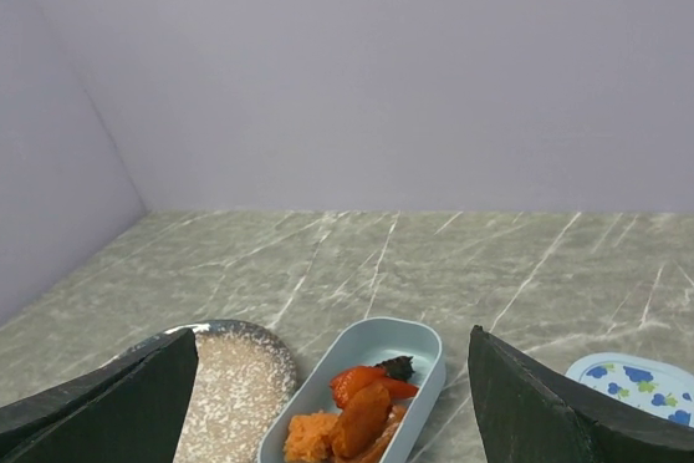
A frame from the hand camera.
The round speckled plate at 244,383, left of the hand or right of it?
left
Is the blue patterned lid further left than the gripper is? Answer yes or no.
no
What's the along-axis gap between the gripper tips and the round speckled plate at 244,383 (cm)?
15.5
